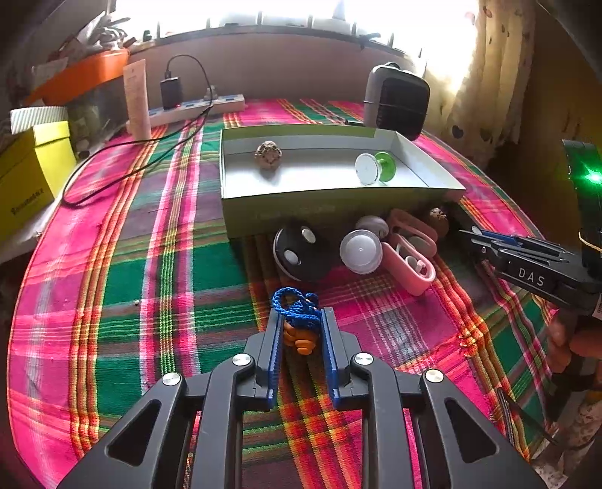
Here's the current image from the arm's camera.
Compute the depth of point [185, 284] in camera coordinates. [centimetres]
It's roughly 13.8 cm from the lens.
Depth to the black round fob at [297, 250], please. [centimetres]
Its depth is about 13.8 cm.
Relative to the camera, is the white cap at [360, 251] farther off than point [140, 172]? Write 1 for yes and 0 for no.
0
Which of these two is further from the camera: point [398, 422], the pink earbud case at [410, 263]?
I'd go with the pink earbud case at [410, 263].
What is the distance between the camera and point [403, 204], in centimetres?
Looks like 18.5 cm.
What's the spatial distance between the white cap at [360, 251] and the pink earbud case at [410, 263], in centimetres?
Around 4.3 cm.
